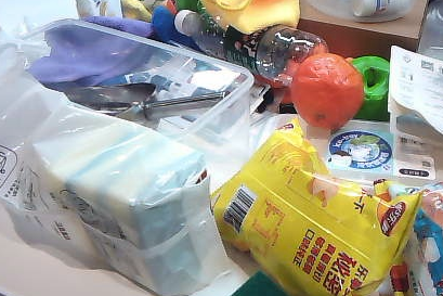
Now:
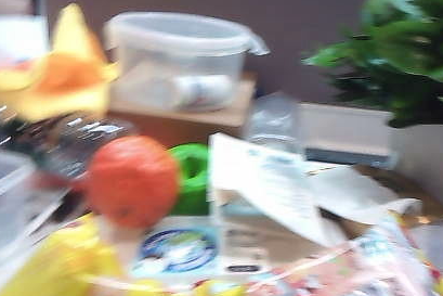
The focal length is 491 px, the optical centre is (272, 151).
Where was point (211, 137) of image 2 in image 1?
[392, 51]
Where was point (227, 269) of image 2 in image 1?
[400, 171]
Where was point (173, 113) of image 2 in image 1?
[356, 22]
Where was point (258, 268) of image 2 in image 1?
[426, 173]
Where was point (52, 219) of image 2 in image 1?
[258, 109]
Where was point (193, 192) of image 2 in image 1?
[372, 101]
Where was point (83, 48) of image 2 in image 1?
out of view
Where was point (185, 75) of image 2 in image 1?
out of view
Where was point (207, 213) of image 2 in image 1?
[383, 120]
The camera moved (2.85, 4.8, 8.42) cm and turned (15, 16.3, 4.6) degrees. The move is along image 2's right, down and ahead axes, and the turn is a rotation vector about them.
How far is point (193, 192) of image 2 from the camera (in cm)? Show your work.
Same point in image 1: (372, 101)
Lens distortion: small
With the camera's turn undone = (372, 101) rotated by (-15, -16.3, -4.6) degrees = (231, 229)
Parallax in x = 231 - 193 = 38 px
Pixels from centre = 231 - 272 = -41 px
Depth = (focal length * move right - pixels from centre * move ahead) / parallax = (491 * 2.85 - (-41) * 8.42) / 38 = (1399.35 - (-345.22)) / 38 = 1744.57 / 38 = 45.9 cm
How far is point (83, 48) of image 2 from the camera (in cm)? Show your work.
Same point in image 1: out of view, so can't triangulate
Estimated depth: about 58.4 cm
